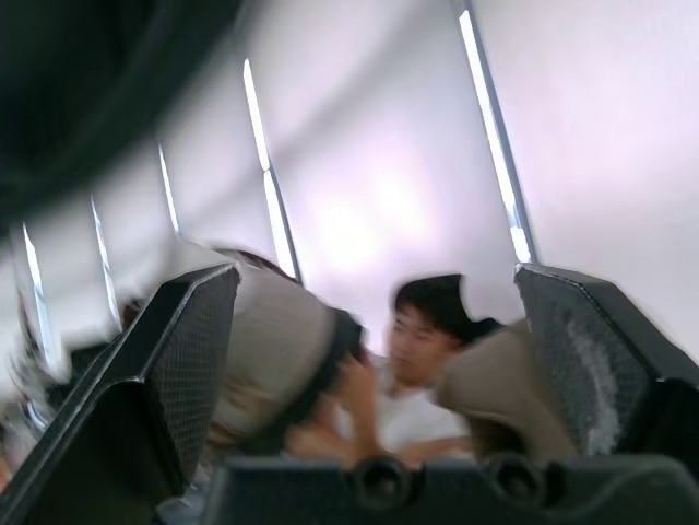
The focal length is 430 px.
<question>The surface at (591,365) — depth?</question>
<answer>Approximately 7.3 cm.</answer>
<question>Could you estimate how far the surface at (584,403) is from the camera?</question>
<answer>Maybe 7.5 cm.</answer>
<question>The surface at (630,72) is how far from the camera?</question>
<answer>It's about 87.6 cm away.</answer>
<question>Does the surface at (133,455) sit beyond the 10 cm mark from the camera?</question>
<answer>no</answer>
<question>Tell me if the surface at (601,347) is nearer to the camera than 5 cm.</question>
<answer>no</answer>
